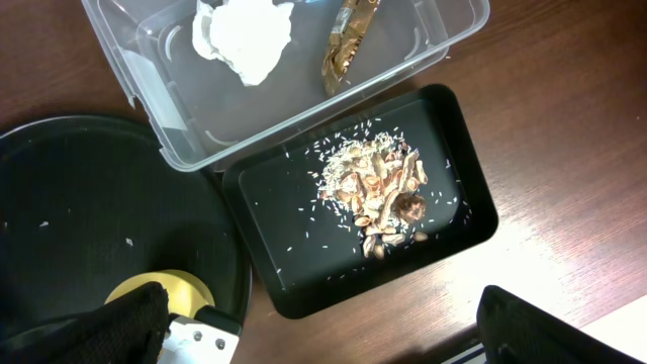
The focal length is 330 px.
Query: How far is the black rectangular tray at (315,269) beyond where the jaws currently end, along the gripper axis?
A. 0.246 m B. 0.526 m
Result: A.
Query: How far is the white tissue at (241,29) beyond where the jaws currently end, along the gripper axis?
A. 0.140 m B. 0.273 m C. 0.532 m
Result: B.
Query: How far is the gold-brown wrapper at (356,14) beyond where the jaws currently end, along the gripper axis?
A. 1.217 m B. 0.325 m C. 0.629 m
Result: B.
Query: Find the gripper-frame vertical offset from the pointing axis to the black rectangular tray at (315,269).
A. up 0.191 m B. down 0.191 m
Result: B.
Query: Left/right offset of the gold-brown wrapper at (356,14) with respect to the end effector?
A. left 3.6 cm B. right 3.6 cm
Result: B.
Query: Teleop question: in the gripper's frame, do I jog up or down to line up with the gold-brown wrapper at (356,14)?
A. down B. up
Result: B.
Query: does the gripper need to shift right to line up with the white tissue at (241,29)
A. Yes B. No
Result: B.
